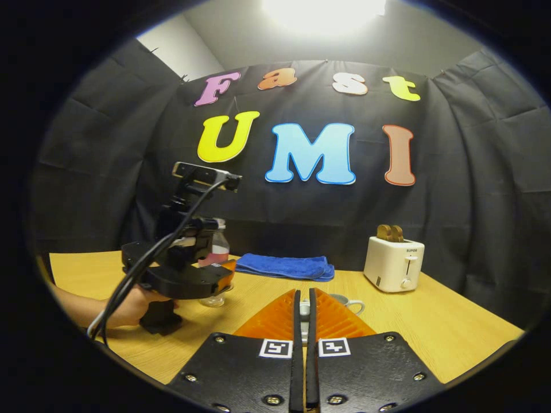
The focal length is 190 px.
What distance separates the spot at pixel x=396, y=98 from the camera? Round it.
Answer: about 63 centimetres
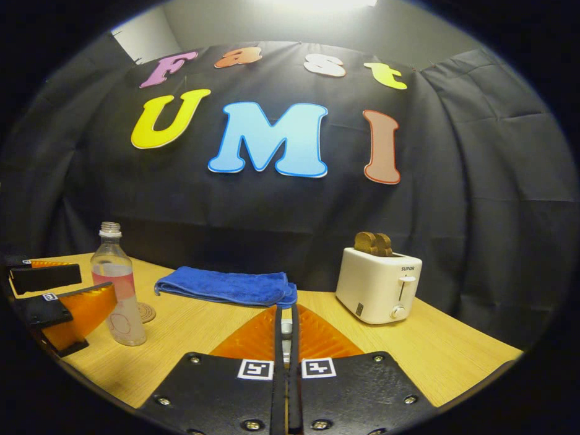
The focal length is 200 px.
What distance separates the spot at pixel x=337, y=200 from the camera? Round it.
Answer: about 56 centimetres
